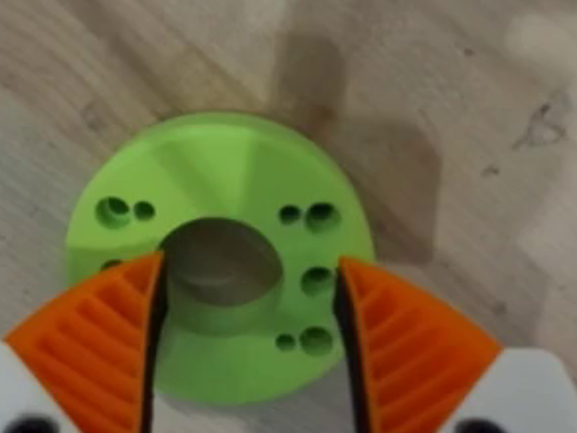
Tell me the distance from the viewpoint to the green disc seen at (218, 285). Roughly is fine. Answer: ~22 cm.
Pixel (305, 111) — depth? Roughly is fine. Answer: ~21 cm.
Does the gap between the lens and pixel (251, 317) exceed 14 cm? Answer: Yep.
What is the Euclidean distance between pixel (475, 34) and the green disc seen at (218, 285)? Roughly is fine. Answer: ~10 cm.
